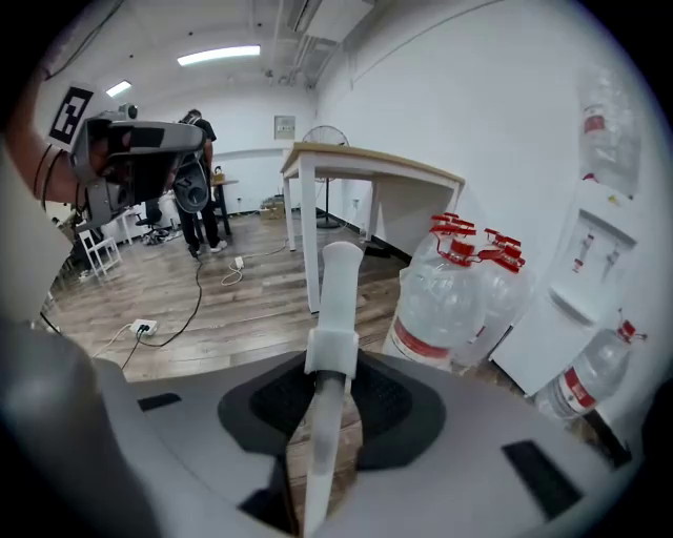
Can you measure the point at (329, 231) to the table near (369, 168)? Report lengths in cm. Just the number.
160.8
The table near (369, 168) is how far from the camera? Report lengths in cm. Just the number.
55.7
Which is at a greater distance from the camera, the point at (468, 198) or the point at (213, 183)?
point at (213, 183)
